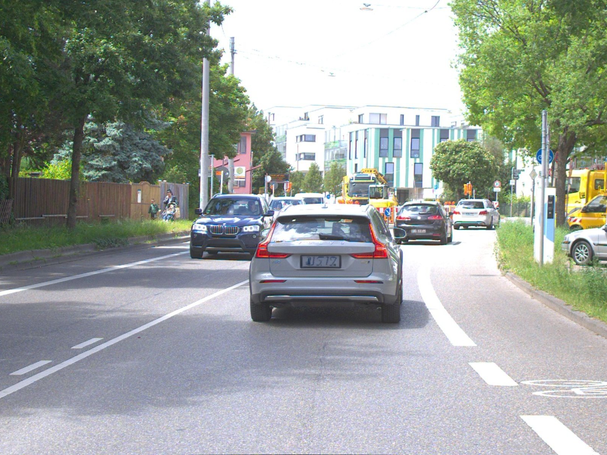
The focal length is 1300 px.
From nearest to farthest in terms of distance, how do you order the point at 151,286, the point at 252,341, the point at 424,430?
the point at 424,430 < the point at 252,341 < the point at 151,286

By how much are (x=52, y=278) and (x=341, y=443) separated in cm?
1677

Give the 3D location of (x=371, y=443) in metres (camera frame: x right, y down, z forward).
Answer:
(0.43, 1.36, 8.24)

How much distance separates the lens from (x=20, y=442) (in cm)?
819

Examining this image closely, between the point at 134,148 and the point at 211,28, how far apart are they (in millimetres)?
25037

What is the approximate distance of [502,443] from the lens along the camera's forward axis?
27.3ft

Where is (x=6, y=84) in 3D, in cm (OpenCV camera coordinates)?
(-826, -395, 3605)

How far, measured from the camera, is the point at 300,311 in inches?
605

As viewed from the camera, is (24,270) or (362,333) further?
(24,270)

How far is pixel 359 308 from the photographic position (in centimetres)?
1526

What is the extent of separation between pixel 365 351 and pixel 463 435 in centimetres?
470

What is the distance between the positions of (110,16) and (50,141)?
792 inches

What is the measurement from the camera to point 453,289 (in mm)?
22324

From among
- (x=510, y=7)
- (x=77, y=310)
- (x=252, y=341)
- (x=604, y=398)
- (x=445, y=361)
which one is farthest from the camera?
(x=510, y=7)

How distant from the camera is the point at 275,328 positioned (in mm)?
15622

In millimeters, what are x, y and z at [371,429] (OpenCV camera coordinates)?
(463, 1373, 8889)

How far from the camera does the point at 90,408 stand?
31.3ft

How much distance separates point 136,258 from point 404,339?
1842cm

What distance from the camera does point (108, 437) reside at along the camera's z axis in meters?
8.40

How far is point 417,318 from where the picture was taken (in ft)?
56.1

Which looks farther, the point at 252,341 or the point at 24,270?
the point at 24,270

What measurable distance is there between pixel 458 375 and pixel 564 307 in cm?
727

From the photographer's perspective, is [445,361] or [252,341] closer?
[445,361]
